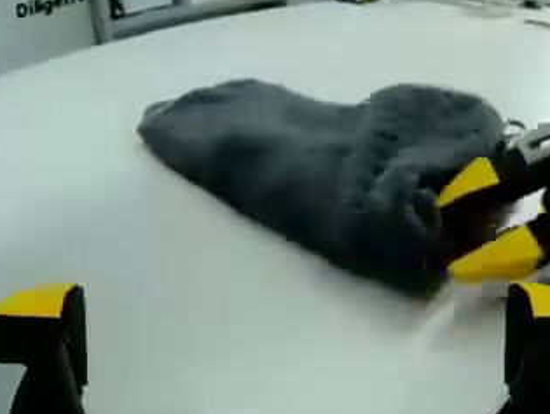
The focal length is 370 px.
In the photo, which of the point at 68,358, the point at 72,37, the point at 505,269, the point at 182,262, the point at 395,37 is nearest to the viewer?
the point at 68,358

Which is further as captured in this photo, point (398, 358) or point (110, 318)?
point (110, 318)

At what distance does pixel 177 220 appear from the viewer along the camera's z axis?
275 mm

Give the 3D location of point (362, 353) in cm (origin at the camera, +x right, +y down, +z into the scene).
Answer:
(4.2, 7.6, 17.5)

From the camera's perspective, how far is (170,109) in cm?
37.7

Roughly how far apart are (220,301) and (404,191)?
0.120 metres

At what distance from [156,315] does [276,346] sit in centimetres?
7.2

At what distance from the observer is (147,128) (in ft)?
1.206

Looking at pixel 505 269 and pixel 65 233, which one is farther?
pixel 65 233

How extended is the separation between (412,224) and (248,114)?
0.667ft

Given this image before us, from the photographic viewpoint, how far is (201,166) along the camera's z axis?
303mm

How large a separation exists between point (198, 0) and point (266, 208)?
244.9 cm

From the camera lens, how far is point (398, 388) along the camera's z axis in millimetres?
156

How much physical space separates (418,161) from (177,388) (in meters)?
0.182

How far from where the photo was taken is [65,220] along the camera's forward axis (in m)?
0.280

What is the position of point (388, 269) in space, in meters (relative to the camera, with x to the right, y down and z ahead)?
(0.068, 0.040, 0.219)

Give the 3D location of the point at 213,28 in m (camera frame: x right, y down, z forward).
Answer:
(-0.184, -0.508, 0.976)

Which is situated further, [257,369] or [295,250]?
[295,250]

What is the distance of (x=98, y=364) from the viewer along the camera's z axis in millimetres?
176

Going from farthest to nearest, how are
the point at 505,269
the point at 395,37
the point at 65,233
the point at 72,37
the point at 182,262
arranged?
the point at 72,37, the point at 395,37, the point at 65,233, the point at 182,262, the point at 505,269

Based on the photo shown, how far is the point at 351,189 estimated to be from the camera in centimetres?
21.8

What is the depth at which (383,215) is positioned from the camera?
0.196 metres

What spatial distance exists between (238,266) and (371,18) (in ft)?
3.132
